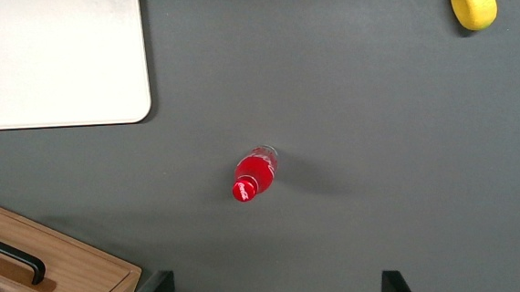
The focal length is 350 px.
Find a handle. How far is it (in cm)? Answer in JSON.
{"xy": [11, 252], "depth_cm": 49.8}
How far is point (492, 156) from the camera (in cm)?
59.1
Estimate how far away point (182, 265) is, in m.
0.639
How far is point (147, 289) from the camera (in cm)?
12.5
